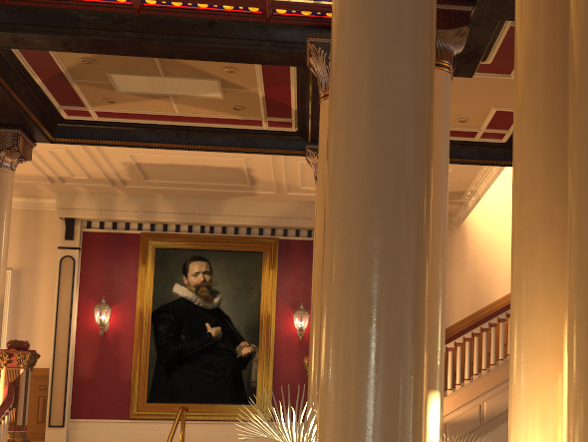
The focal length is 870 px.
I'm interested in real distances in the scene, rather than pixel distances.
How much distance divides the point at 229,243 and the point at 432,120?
45.6ft

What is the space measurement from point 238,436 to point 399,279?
13783mm

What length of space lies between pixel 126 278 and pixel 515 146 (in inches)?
532

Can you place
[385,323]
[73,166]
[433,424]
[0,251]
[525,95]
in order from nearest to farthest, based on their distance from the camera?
[385,323]
[525,95]
[433,424]
[0,251]
[73,166]

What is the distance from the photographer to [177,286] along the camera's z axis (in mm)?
16521

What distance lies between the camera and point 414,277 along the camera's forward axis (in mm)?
2681

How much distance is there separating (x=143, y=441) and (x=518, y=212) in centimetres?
1336

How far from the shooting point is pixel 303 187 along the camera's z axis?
15.5m

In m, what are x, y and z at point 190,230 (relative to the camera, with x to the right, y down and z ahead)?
(-1.90, 0.22, 16.81)

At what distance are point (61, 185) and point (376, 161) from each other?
46.3 feet

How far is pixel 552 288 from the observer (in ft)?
11.4

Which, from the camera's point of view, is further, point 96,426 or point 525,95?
point 96,426

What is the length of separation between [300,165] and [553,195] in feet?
35.1

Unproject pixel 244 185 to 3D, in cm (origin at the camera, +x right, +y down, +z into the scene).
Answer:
(-84, -59, 1551)

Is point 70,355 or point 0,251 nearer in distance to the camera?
point 0,251

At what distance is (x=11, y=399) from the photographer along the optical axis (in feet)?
40.6

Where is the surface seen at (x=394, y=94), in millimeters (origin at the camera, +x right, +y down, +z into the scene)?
(312, -394, 2785)

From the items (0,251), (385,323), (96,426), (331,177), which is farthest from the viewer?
(96,426)

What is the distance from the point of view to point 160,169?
1489 cm

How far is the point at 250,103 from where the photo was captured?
37.7 feet

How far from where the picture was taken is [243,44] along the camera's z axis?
30.1ft

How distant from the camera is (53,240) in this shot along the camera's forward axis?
1702cm

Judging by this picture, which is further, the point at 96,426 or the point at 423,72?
the point at 96,426
